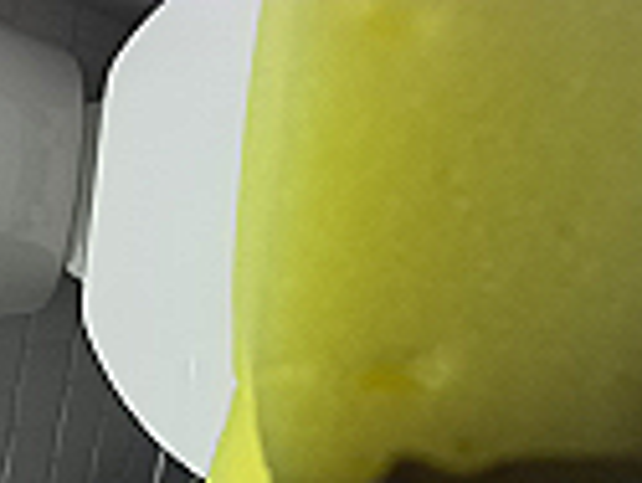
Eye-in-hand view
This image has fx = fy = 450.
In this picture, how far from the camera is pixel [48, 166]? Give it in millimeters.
The camera is 410 mm from pixel [48, 166].
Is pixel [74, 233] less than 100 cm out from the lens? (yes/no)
yes
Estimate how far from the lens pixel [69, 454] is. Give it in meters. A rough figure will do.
Pixel [69, 454] sits about 0.79 m away.
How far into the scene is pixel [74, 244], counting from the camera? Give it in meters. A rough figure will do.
Around 0.43 m.
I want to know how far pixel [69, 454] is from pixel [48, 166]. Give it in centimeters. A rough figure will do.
They're about 65 cm apart.
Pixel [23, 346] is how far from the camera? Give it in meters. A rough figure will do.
The depth is 0.69 m.
